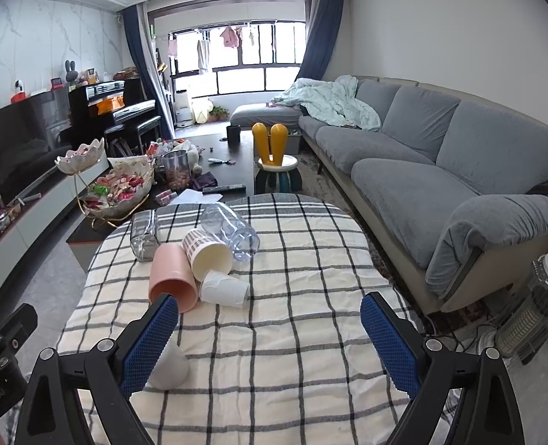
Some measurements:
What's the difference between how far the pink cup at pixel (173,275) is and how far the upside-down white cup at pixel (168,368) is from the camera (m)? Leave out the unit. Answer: 0.08
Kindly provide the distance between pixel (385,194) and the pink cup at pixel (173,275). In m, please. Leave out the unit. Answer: 0.82
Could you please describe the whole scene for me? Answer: A table with a checked cloth stands in a living room, with several cups and clear glasses grouped on its left side and dark gripper fingers with blue pads in the foreground. A long sofa runs along the right wall, and a low dark table sits further back. At the far end, clothes hang in front of a bright window with dark curtains at its sides.
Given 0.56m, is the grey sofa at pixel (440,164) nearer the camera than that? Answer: No.
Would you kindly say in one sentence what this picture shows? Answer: It shows a robot gripper's view of cups and glasses on a checked tablecloth in a living room.
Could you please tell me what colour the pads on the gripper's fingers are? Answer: Blue
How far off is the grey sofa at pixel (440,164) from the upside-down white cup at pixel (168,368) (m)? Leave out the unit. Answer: 1.50
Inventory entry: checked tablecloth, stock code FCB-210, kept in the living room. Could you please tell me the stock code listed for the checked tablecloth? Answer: FCB-210
